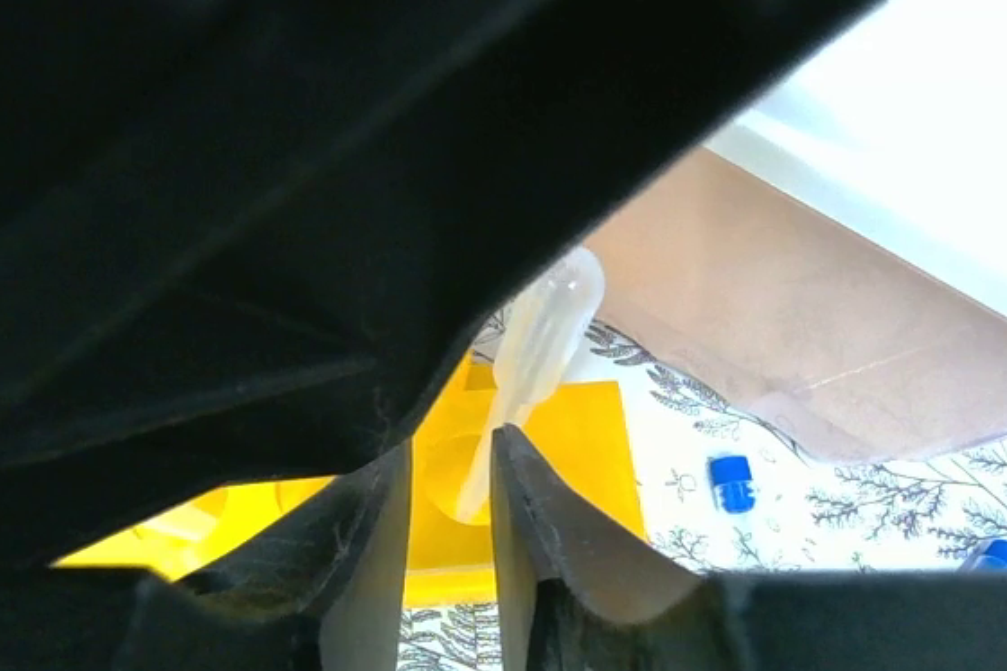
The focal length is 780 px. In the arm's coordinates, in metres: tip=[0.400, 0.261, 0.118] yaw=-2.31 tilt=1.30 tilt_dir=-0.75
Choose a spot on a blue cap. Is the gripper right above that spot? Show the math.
Blue cap: at (729, 468)
Spot straight below the gripper: (446, 471)
Offset right in the picture ≈ 0.095 m
Offset up in the picture ≈ 0.024 m
Picture right, in the arm's axes = (cos(yaw), sin(yaw)) = (cos(-2.31), sin(-2.31)) = (-0.674, -0.739)
Picture up, in the arm's axes = (-sin(yaw), cos(yaw)) = (0.739, -0.674)
Move = offset right × picture right + offset up × picture up = 0.095 × (-0.674, -0.739) + 0.024 × (0.739, -0.674) = (-0.046, -0.086) m
New position = tip + move = (0.400, 0.261) + (-0.046, -0.086) = (0.354, 0.175) m
Distance to move = √((-0.046)² + (-0.086)²) = 0.098 m
Lined up (within 0.02 m)? 0.098 ≥ 0.02, so no
